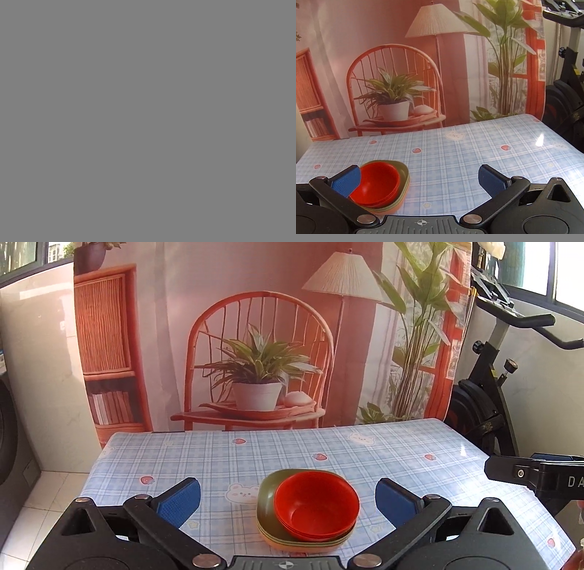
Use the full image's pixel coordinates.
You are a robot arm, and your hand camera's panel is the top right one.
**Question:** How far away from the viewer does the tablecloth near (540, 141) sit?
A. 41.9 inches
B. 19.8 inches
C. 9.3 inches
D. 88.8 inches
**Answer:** B

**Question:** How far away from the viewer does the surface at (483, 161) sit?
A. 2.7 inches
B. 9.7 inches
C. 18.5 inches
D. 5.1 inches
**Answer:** C

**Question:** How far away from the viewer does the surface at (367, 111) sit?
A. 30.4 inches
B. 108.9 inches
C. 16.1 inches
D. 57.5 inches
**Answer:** A

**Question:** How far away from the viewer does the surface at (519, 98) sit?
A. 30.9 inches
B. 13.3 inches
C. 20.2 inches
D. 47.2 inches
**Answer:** A

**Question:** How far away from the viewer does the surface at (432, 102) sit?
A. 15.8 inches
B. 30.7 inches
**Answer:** B

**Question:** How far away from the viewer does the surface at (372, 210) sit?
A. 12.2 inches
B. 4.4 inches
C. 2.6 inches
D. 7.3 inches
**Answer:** A

